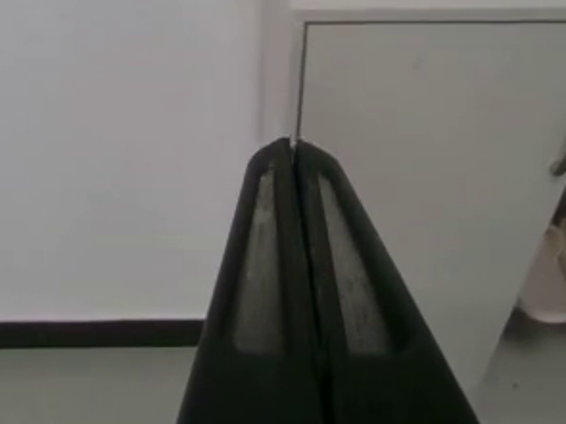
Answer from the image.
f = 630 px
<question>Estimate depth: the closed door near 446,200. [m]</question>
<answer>Somewhere near 0.640 m.</answer>
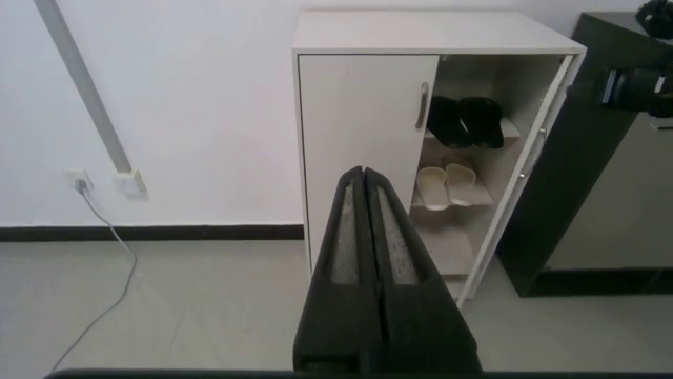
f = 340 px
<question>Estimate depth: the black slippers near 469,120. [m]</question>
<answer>Somewhere near 0.912 m.</answer>
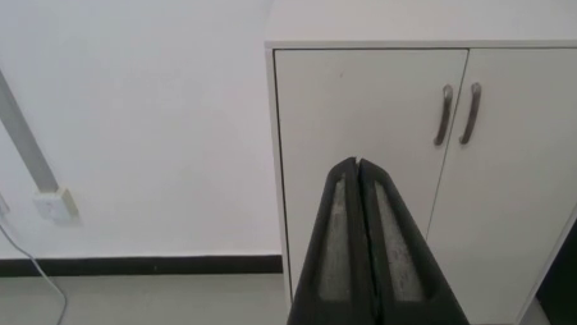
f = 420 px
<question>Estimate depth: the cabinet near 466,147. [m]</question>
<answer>Somewhere near 0.684 m.</answer>
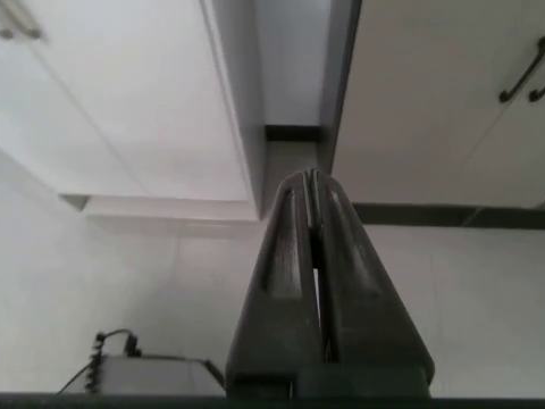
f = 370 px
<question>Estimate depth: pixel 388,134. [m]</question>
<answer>Somewhere near 0.840 m.</answer>
